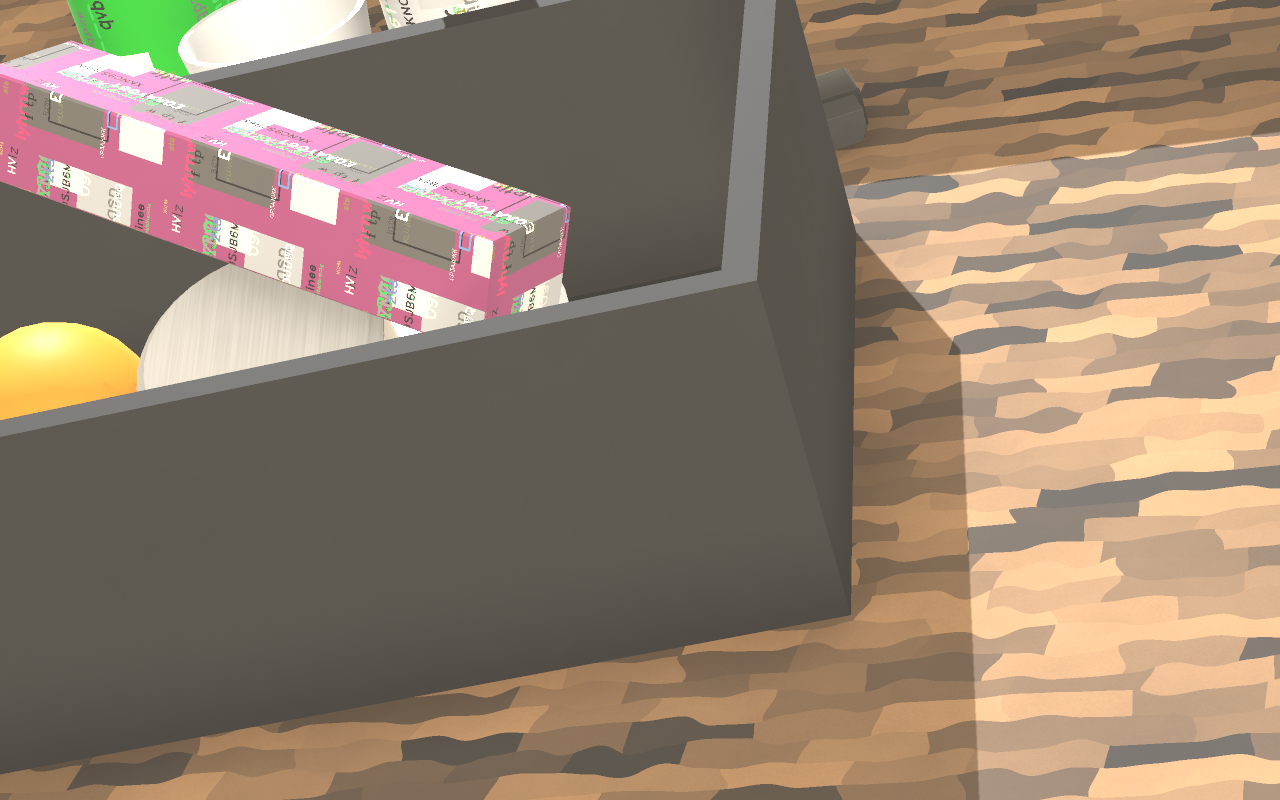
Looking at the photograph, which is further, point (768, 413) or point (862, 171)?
point (862, 171)

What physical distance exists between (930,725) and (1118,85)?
0.412 m

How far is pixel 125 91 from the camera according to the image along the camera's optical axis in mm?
1112

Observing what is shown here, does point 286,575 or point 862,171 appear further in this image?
point 862,171

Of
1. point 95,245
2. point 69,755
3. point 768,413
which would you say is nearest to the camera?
point 768,413

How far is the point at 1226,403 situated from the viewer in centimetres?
108.5

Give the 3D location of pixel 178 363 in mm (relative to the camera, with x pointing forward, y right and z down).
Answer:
(1091, -150, -12)

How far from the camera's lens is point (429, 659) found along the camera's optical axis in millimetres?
1054

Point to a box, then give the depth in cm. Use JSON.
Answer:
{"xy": [276, 191], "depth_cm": 106.8}

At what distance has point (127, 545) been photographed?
104.0 cm

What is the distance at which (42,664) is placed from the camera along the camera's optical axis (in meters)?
1.064

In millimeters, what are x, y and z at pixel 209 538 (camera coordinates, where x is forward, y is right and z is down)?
(1037, -133, 43)

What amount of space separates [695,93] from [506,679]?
0.268 m

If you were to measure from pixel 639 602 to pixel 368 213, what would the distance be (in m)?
0.149

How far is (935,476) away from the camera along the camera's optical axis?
1.094m

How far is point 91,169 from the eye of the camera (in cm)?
110.5

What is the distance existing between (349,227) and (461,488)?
3.78 inches

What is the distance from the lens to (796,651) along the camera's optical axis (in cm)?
102.7
